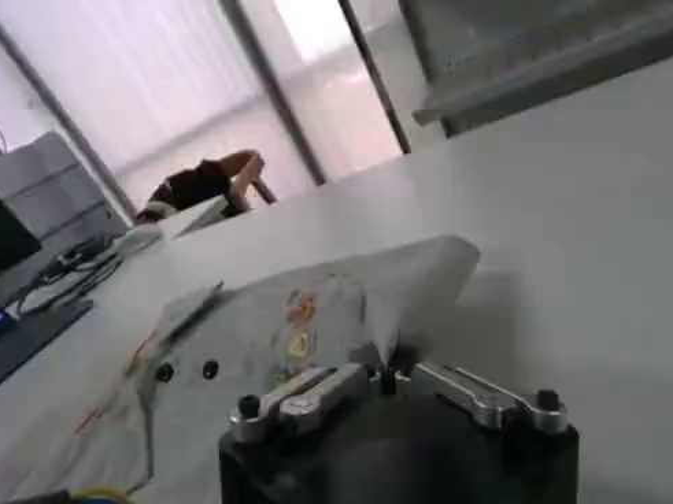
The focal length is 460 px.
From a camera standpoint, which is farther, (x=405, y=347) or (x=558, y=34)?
(x=558, y=34)

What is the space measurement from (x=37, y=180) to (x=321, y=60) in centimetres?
160.3

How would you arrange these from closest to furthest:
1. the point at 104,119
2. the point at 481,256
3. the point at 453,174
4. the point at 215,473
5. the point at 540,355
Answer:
the point at 540,355
the point at 215,473
the point at 481,256
the point at 453,174
the point at 104,119

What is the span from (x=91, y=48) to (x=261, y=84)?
0.859 m

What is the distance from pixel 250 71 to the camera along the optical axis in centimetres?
192.6

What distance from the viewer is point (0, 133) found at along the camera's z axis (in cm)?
267.2

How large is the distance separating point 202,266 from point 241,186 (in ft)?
3.369

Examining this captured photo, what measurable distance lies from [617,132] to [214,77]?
6.257 ft

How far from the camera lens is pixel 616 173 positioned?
32.4 cm

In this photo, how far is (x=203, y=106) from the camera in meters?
2.104

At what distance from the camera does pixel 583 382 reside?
0.191 metres

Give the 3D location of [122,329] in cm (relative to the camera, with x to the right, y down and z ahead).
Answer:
(-25.9, 9.5, 57.2)

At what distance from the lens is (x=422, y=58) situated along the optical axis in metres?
1.391

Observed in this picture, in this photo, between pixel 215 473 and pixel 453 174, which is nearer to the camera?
pixel 215 473

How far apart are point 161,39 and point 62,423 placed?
1972 mm

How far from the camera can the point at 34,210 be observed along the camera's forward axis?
7.703 ft

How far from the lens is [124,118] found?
2.308 metres

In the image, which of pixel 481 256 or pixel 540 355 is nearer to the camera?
pixel 540 355

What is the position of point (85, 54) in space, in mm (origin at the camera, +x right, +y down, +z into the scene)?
(-1146, -908, 2182)

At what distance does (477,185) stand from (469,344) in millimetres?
222

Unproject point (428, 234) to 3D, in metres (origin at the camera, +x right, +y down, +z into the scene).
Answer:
(0.080, -0.015, 0.389)

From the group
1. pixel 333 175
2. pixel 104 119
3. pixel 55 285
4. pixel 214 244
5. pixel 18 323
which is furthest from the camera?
pixel 104 119

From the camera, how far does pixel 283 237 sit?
575 millimetres
